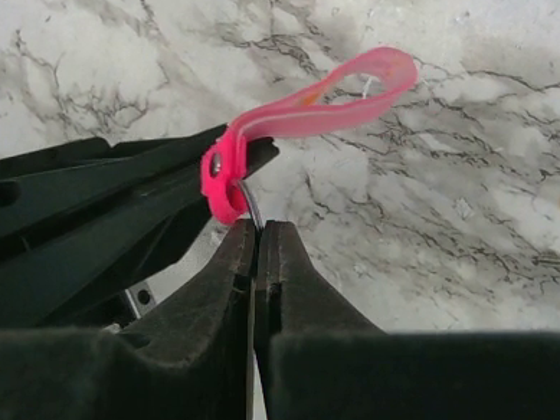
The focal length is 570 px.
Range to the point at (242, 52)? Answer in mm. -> 345 millimeters or so.
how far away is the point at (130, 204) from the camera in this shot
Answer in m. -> Maybe 0.174 meters.
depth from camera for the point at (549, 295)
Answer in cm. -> Roughly 28.1 centimeters from the viewpoint.
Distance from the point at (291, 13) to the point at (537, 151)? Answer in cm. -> Roughly 15.7 centimeters in a straight line.
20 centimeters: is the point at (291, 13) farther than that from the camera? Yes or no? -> yes
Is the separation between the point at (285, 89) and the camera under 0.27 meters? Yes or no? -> no
